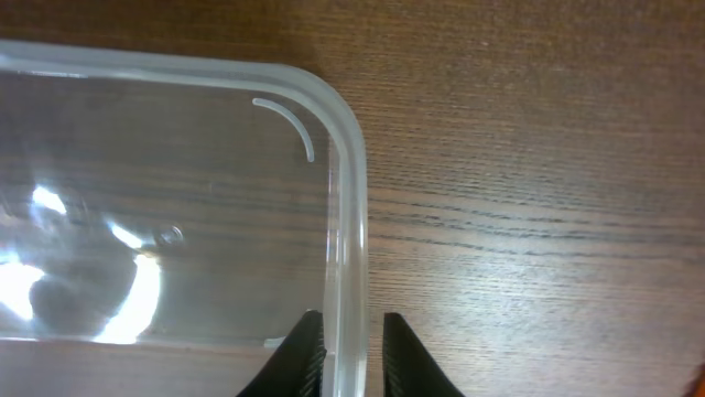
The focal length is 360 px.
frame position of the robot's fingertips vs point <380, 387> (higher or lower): higher
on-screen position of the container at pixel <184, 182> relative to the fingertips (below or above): above
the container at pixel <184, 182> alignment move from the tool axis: 3.3 inches to the left; 0.1 inches up
